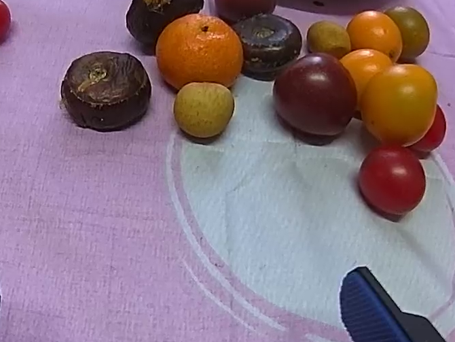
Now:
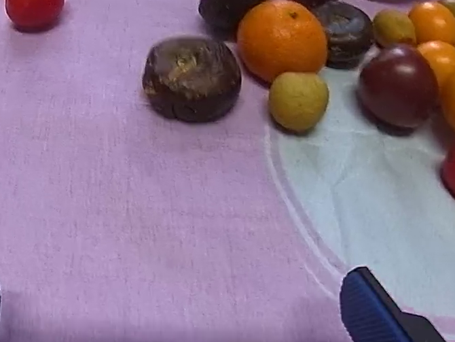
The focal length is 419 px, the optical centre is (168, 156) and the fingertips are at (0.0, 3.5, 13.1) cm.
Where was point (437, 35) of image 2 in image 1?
[374, 44]
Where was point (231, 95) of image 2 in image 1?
[140, 105]
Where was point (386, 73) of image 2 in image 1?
[298, 82]
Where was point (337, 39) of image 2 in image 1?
[258, 51]
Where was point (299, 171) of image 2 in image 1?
[196, 176]
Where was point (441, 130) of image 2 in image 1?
[365, 138]
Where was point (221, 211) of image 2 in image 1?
[111, 210]
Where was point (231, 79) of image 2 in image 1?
[135, 90]
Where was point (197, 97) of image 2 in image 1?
[101, 106]
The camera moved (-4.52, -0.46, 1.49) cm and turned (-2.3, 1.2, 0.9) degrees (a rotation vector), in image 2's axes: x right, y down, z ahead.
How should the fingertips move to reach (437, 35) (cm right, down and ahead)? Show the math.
Match in image 1: (374, 44)
Lens distortion: too large to triangulate
Depth by eye: about 20.8 cm
Right of the camera: about 16.3 cm
Down from the camera: about -7.4 cm
From the fingertips = (right, down, depth) - fingertips = (16.3, -7.4, 20.8) - (0.0, 3.5, 13.1) = (16.3, -10.9, 7.7) cm
Between the fingers? no
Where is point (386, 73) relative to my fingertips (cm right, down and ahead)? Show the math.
Match in image 1: (298, 82)
Lens distortion: too large to triangulate
Depth by eye: about 16.9 cm
Right of the camera: about 9.9 cm
Down from the camera: about -3.8 cm
From the fingertips = (right, down, depth) - fingertips = (9.9, -3.8, 16.9) - (0.0, 3.5, 13.1) = (9.9, -7.3, 3.8) cm
Between the fingers? no
